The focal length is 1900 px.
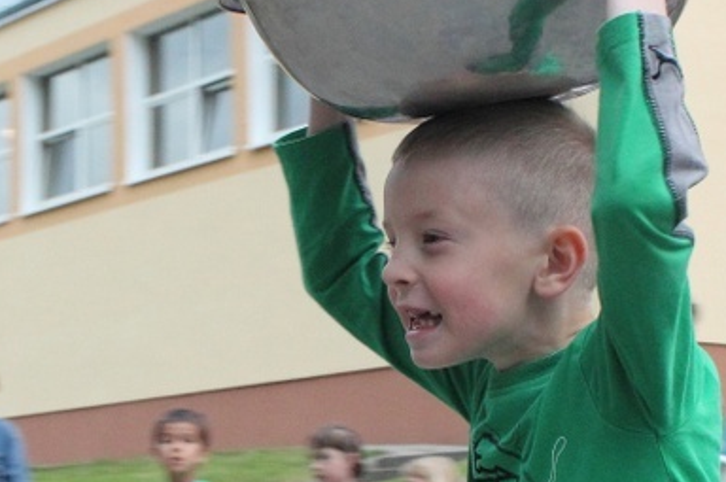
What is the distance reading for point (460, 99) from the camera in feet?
7.66

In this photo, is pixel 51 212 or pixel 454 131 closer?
pixel 454 131

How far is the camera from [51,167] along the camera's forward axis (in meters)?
25.5

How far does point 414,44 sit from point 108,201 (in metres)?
21.5

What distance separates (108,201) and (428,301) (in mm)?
21569

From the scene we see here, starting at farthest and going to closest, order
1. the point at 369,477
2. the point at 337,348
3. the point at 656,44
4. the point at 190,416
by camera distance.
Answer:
the point at 337,348 > the point at 369,477 > the point at 190,416 > the point at 656,44

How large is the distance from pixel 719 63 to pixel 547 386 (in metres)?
15.9

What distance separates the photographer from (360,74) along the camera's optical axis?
239 cm

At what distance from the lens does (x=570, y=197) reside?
2.23 m

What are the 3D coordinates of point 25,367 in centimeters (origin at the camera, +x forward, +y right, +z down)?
(2471, -444, 166)

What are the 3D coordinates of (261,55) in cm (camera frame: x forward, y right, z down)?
(2201, -117, -214)

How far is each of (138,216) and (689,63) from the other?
26.2ft

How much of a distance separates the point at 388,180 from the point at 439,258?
19cm

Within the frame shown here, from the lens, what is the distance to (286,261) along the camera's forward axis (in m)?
20.7

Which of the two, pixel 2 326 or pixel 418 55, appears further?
pixel 2 326

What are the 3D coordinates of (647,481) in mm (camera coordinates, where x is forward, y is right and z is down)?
(2061, 308, 260)

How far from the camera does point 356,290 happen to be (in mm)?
2766

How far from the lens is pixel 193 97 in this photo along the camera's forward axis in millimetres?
22556

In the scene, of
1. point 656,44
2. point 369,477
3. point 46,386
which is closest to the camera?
point 656,44

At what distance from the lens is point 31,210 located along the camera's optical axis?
24948mm

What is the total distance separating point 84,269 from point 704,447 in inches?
869

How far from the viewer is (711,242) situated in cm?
1756

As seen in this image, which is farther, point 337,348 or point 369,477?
point 337,348
